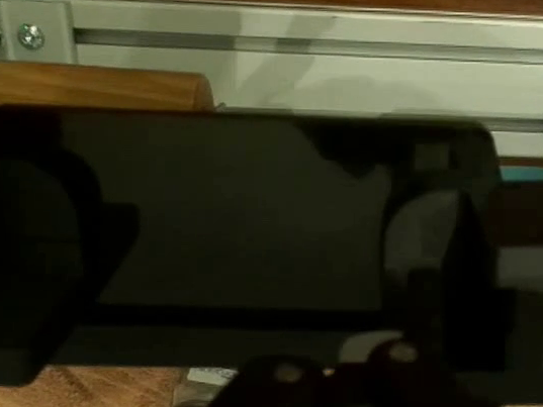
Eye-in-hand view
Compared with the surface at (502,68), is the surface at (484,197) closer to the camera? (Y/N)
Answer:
Y
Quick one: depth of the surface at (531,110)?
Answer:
approximately 16.5 in
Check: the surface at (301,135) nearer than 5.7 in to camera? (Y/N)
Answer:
N
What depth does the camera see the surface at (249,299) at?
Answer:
approximately 8.9 in
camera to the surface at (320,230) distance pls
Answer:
approximately 8.5 in
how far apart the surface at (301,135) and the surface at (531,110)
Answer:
approximately 10.1 in
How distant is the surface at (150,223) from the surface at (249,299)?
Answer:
approximately 1.4 in
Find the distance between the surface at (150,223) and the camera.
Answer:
approximately 8.7 in
